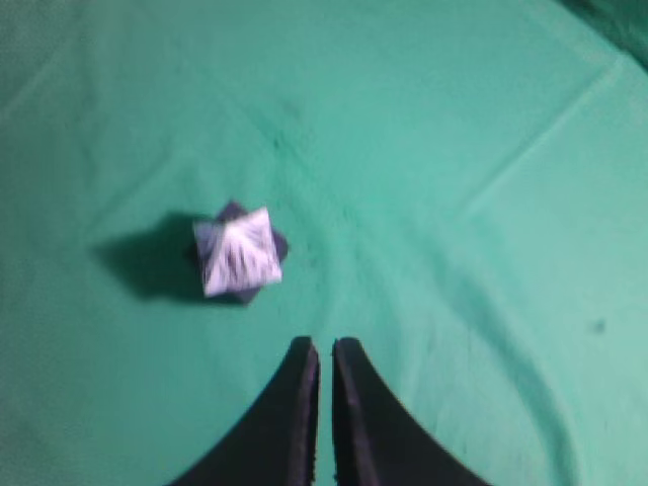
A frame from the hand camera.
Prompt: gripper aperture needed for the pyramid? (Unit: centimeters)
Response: 5.8 cm.

